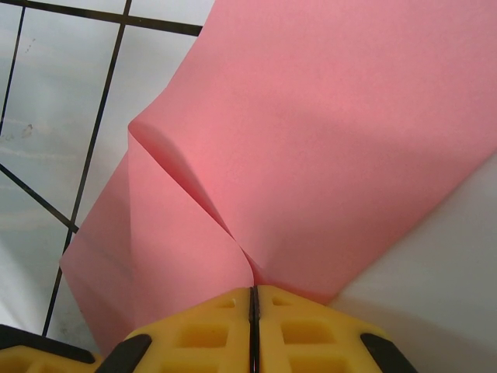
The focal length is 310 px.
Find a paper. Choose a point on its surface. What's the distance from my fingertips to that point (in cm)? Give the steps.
Where the fingertips would meet: at (255, 303), depth: about 9.3 cm
Paper: at (313, 126), depth: about 8.7 cm
Ahead = object depth - fingertip depth = 8.7 - 9.3 = -0.6 cm
Right of the fingertips: about 1.6 cm
Down from the fingertips: about -5.2 cm
Total distance = sqrt(ahead^2 + right^2 + down^2) = sqrt((-0.6)^2 + 1.6^2 + (-5.2)^2) = 5.5 cm
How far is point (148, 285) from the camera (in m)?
0.118
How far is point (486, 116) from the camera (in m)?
0.068
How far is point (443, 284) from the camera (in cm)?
7.1
